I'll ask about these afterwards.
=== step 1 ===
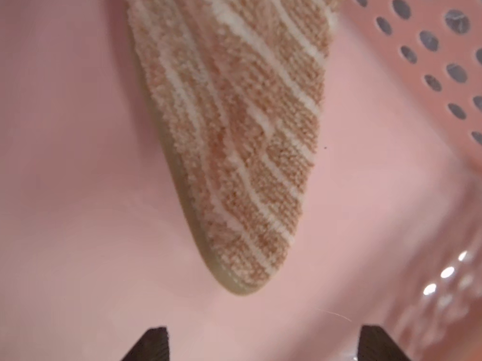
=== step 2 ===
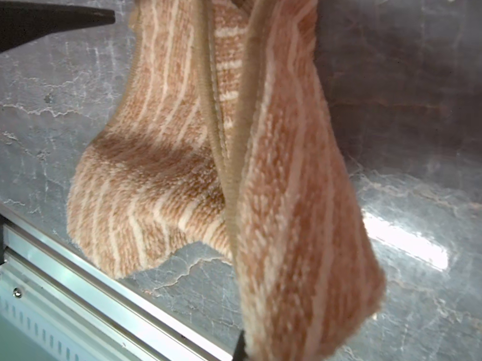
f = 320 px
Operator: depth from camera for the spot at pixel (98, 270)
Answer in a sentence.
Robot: From the lens, the spot at pixel (98, 270) is about 0.272 metres away.
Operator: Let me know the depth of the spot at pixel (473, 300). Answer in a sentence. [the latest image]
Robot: The distance between the lens and the spot at pixel (473, 300) is 0.149 metres.
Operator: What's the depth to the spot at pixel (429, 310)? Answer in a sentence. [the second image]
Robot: The photo places the spot at pixel (429, 310) at a depth of 0.159 metres.
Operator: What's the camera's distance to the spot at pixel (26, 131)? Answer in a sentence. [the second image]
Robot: The spot at pixel (26, 131) has a depth from the camera of 0.265 metres.
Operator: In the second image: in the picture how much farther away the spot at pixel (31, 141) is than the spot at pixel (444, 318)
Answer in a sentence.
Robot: The range offset of the spot at pixel (31, 141) beyond the spot at pixel (444, 318) is 0.109 metres.
